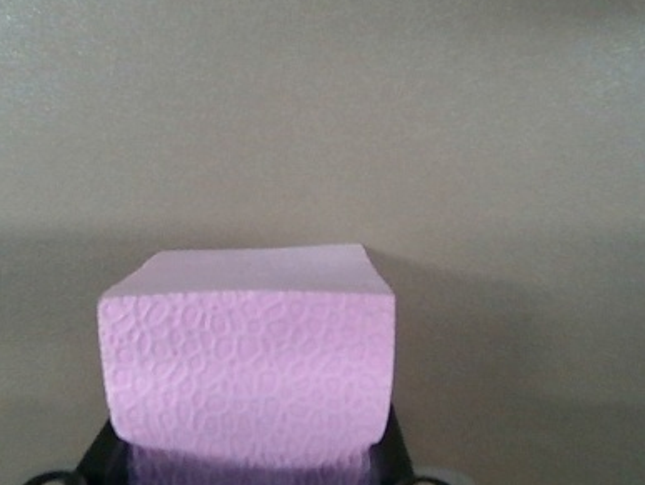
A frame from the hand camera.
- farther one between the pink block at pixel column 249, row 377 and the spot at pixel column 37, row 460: the spot at pixel column 37, row 460
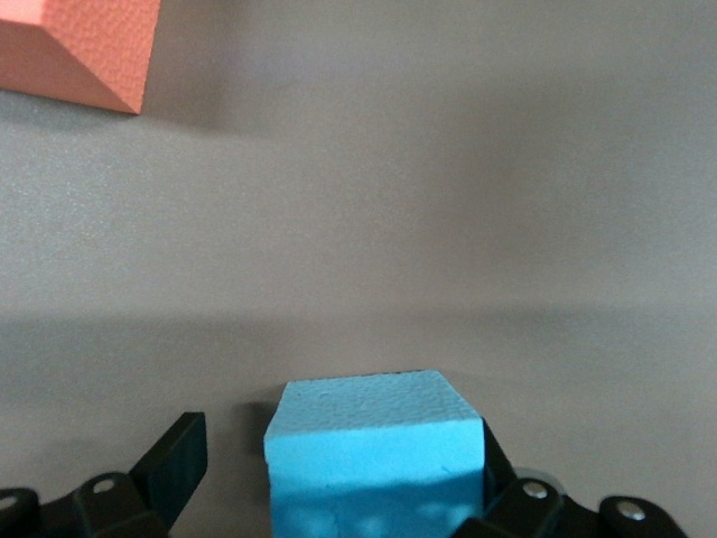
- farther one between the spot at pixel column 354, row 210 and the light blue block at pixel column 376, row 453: the spot at pixel column 354, row 210
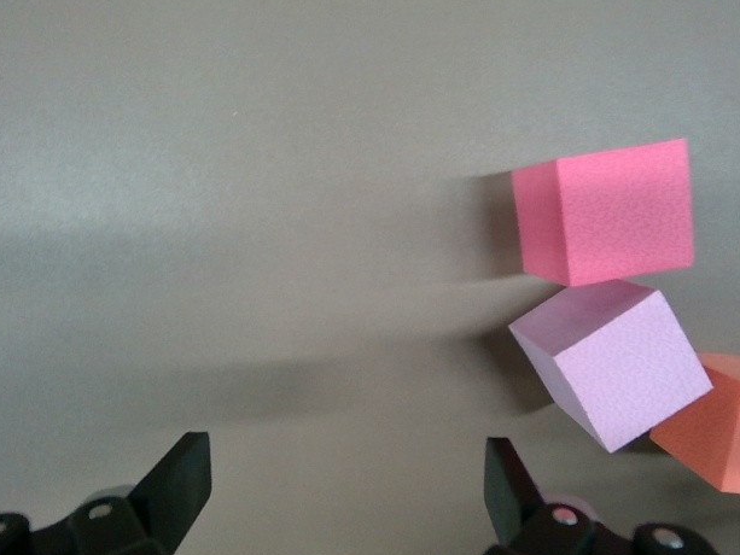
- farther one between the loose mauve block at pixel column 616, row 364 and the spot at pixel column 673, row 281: the spot at pixel column 673, row 281
